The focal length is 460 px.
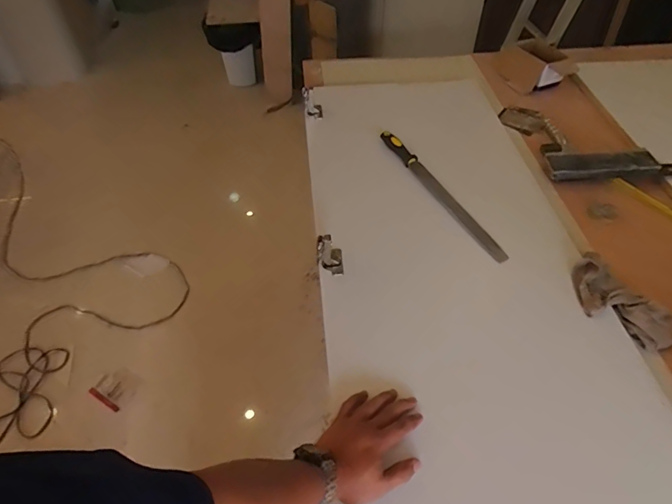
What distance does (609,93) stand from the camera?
1199 millimetres

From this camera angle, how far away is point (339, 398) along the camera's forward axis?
642 mm

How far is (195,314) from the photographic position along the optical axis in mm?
1701

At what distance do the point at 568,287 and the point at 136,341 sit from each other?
1.449m

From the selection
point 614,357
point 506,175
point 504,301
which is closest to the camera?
point 614,357

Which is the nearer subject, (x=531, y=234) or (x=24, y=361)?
(x=531, y=234)

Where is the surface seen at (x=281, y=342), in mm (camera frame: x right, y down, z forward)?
(-209, 348, 1752)

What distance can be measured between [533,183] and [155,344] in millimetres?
1377

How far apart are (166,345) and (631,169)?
1.508 metres

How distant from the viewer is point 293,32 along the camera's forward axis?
2325mm

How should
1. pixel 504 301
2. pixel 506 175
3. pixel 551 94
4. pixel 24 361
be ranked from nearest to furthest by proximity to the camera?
1. pixel 504 301
2. pixel 506 175
3. pixel 551 94
4. pixel 24 361

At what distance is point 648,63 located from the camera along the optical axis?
1277mm

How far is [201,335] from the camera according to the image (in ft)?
5.467

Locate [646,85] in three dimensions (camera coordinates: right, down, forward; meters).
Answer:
(0.806, -0.433, 1.206)

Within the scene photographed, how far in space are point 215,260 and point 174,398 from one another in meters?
0.536

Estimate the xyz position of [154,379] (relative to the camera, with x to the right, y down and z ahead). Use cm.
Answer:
(-64.3, 45.0, 161.1)

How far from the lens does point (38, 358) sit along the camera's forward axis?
5.323 ft

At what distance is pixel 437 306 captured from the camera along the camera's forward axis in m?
0.814

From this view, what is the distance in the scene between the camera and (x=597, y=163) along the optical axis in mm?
961

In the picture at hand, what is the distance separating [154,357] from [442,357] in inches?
48.10

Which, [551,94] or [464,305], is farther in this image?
[551,94]

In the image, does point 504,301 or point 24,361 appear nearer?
point 504,301

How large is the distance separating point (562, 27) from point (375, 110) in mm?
1500
